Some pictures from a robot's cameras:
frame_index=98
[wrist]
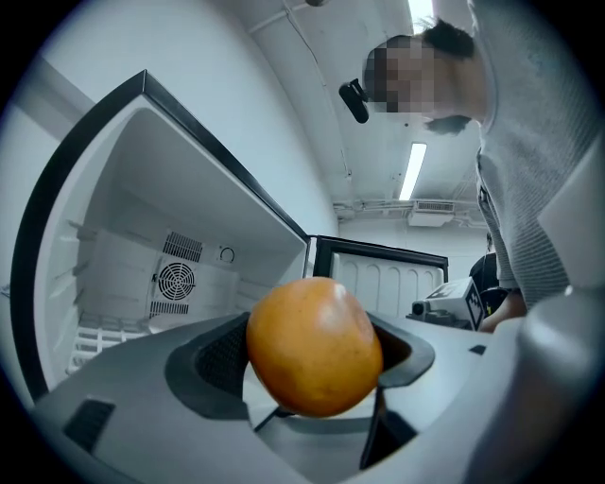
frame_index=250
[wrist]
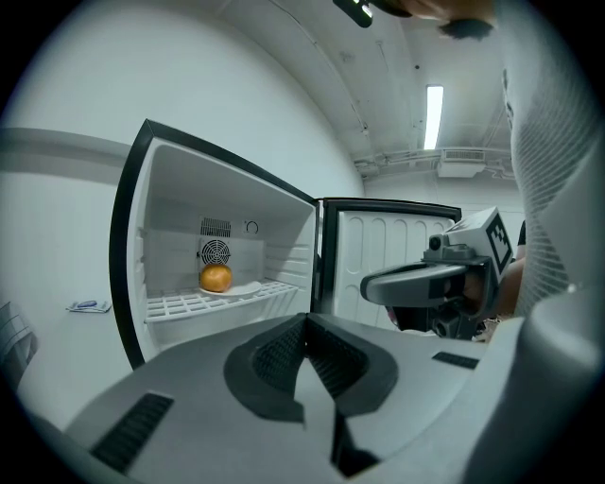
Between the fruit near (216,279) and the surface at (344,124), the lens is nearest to the fruit near (216,279).
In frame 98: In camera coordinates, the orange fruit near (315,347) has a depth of 6.5 cm.
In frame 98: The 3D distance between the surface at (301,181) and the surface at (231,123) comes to 101.1 cm.
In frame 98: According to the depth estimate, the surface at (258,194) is 19.4 cm from the camera.
